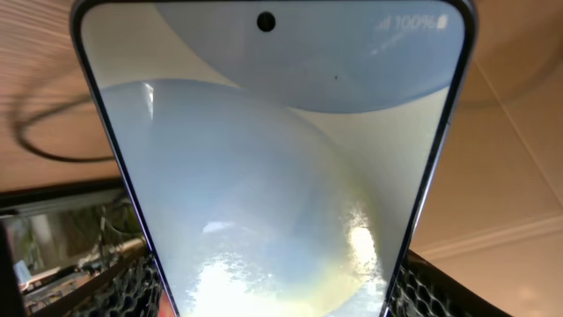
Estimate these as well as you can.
Operator: Shift needed to aim at the phone located at (276, 101), excluding any forward motion? Answer in a sentence.
Robot: Move 0.0 centimetres left and 5.6 centimetres up to align with the phone located at (276, 101).
